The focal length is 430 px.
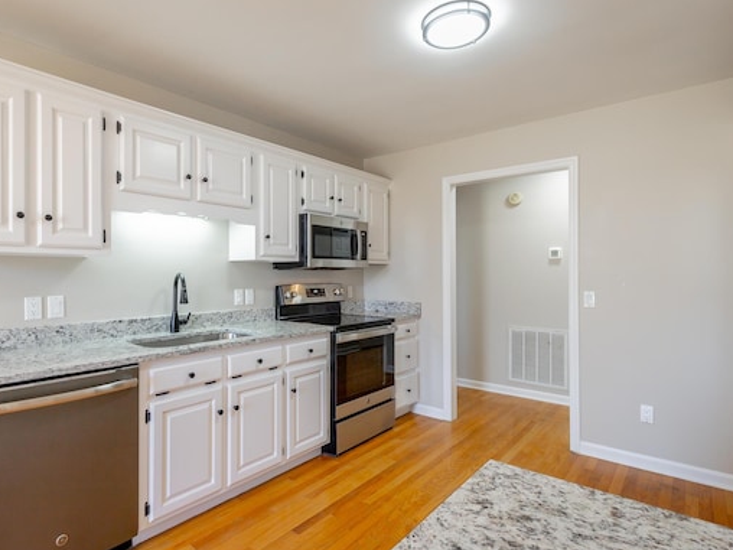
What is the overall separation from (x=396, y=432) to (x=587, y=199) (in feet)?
7.72

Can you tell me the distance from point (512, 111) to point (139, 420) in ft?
10.3

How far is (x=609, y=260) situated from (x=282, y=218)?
7.83ft

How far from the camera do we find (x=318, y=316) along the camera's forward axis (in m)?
3.81

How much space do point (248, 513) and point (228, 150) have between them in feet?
7.13

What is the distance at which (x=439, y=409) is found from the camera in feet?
13.2

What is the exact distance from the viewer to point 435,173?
4.08m

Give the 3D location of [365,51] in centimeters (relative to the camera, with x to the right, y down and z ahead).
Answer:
(-1, -121, 234)

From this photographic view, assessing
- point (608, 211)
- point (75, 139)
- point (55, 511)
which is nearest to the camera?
point (55, 511)

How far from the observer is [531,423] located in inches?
156

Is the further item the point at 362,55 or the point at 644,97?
the point at 644,97

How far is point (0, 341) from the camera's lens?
2008 millimetres

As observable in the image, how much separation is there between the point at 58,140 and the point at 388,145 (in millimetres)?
2759

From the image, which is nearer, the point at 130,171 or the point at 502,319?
the point at 130,171

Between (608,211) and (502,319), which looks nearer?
(608,211)

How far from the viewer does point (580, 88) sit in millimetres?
2913

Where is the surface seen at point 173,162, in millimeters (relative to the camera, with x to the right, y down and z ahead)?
(-1129, -658, 2458)

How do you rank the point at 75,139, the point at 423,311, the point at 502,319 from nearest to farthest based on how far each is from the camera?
the point at 75,139
the point at 423,311
the point at 502,319

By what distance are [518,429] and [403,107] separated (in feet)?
9.22

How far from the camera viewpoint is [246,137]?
2.86 meters

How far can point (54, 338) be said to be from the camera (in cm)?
217

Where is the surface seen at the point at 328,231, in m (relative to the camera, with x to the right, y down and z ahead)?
(-0.32, -0.36, 3.55)

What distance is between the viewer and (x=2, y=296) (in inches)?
79.9
